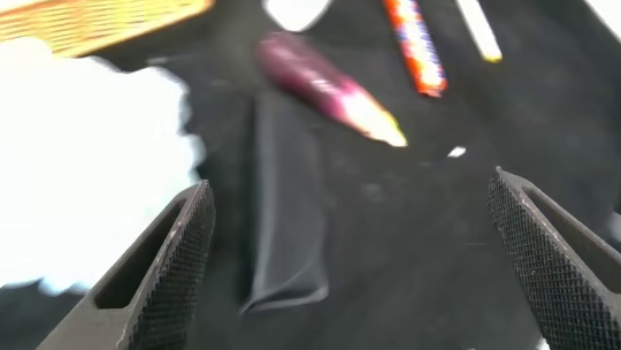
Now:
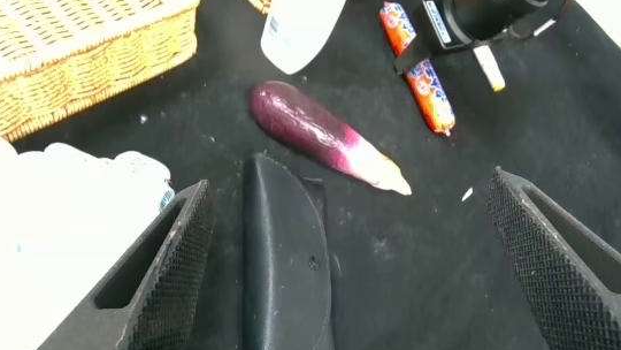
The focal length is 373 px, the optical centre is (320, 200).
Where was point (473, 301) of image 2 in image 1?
[457, 245]
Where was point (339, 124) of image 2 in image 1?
[338, 80]
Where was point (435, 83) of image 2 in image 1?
[427, 47]
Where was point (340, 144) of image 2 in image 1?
[338, 98]
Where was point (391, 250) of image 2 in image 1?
[382, 194]
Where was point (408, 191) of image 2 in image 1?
[400, 143]
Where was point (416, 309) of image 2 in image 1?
[404, 248]
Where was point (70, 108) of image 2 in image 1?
[89, 45]
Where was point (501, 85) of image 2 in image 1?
[497, 57]
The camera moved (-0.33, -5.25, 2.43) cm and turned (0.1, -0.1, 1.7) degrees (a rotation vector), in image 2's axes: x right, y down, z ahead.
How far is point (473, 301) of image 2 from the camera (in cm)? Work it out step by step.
In image 1: (457, 245)
Lens distortion: small
Without the rotation = (457, 245) rotated by (-0.1, 0.1, -1.7) degrees = (459, 242)
Disparity in y = 242 - 301 = -59 px
Pixels from centre = 242 - 200 = 42 px
Depth = (focal length * move down - pixels from centre * move ahead) / disparity = (373 * (-5.25) - 42 * 2.43) / (-59) = (-1958.25 - 102.06) / (-59) = -2060.31 / (-59) = 34.9 cm
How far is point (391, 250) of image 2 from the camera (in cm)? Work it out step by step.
In image 1: (382, 194)
Lens distortion: small
Without the rotation = (382, 194) rotated by (-0.1, 0.1, -1.7) degrees = (382, 193)
Disparity in y = 193 - 250 = -57 px
Pixels from centre = 193 - 200 = -7 px
Depth = (focal length * move down - pixels from centre * move ahead) / disparity = (373 * (-5.25) - (-7) * 2.43) / (-57) = (-1958.25 - (-17.01)) / (-57) = -1941.24 / (-57) = 34.1 cm
